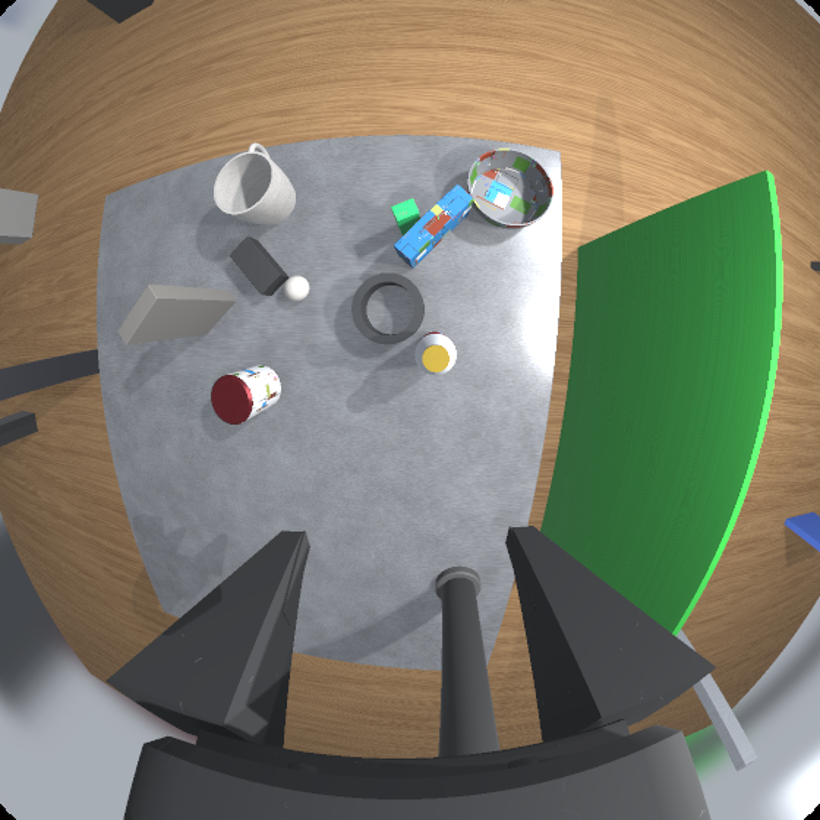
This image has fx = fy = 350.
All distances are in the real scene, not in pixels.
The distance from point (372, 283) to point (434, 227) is 0.116 m.
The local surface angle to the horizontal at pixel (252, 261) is 0°.
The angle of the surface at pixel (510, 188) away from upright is 90°.
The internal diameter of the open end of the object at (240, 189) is 0.093 m.
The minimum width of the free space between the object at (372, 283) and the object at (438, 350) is 0.012 m.
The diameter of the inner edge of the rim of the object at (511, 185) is 0.120 m.
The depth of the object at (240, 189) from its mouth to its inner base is 0.104 m.
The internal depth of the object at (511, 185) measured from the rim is 0.051 m.
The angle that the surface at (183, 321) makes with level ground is 90°.
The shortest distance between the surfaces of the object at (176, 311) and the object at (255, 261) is 0.053 m.
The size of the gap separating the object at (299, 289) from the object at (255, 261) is 0.009 m.
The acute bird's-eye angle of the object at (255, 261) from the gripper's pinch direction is 51°.
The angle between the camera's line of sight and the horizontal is 75°.
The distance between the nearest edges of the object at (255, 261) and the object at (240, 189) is 0.022 m.
